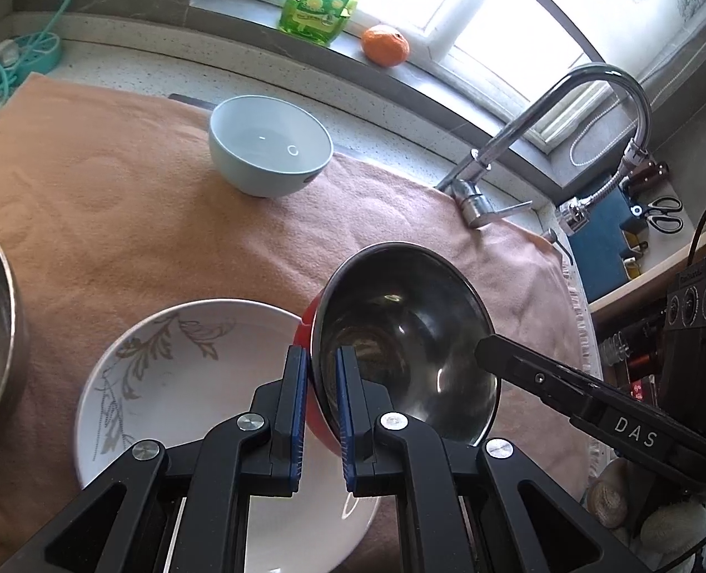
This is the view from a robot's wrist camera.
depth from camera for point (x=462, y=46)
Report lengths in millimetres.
540 millimetres
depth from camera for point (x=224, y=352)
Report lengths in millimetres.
199 millimetres
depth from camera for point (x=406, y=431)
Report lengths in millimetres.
77 millimetres
